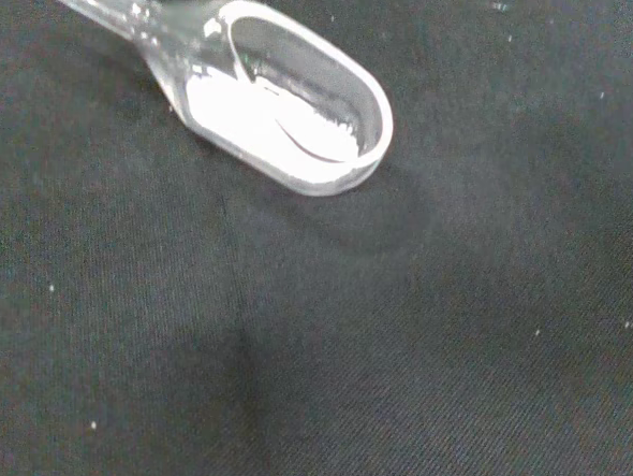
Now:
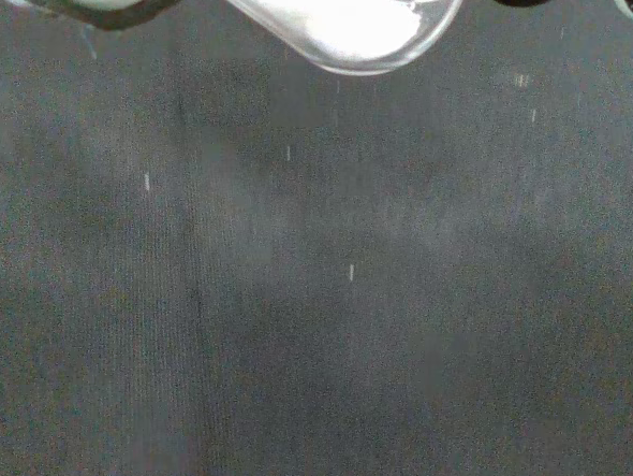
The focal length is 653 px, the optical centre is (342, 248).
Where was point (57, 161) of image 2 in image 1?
[85, 86]
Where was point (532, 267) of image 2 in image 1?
[502, 169]
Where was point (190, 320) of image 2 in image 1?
[213, 220]
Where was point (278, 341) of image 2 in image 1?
[286, 236]
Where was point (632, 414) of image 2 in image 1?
[579, 287]
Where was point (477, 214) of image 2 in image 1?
[456, 124]
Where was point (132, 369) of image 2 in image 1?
[169, 260]
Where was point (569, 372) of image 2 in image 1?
[528, 255]
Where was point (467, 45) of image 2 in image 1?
out of view
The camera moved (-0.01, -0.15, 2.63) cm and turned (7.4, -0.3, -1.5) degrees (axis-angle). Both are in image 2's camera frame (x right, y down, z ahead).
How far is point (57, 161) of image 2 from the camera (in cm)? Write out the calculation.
In image 1: (85, 86)
Lens distortion: small
With the camera's turn undone = (85, 86) rotated by (-7.4, 0.3, 1.5) degrees = (98, 167)
Disparity in x = 98 - 57 = 41 px
Pixels from centre = 98 - 342 = -244 px
Depth = (focal length · move right - pixels from centre · move ahead) / disparity = (653 · (-0.01) - (-244) · 2.63) / 41 = (-6.53 - (-641.72)) / 41 = 635.19 / 41 = 15.5 cm
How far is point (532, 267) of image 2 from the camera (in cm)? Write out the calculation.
In image 1: (502, 169)
Lens distortion: small
With the camera's turn undone = (502, 169) rotated by (-7.4, 0.3, 1.5) degrees = (505, 258)
Disparity in x = 505 - 532 = -27 px
Pixels from centre = 505 - 342 = 163 px
Depth = (focal length · move right - pixels from centre · move ahead) / disparity = (653 · (-0.01) - 163 · 2.63) / (-27) = (-6.53 - 428.69) / (-27) = -435.22 / (-27) = 16.1 cm
